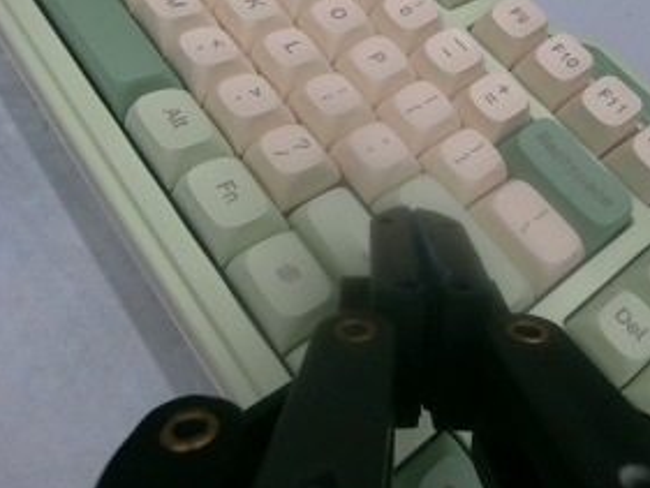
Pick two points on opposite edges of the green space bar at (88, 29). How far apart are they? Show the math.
Physical size ≈ 1.7 cm
Opposite edges: (66, 45), (121, 7)
Size in pixels = √((121 - 66)² + (45 - 7)²) = 67 px
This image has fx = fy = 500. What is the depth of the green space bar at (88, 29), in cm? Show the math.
Distance = focal length · physical size / size in pixels = 500 · 1.7 / 67 = 12.7 cm
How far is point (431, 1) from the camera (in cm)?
14.8
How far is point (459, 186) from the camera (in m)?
0.12
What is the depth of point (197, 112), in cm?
12.0
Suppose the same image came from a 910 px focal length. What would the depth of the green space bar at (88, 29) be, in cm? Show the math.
Distance = focal length · physical size / size in pixels = 910 · 1.7 / 67 = 23.1 cm
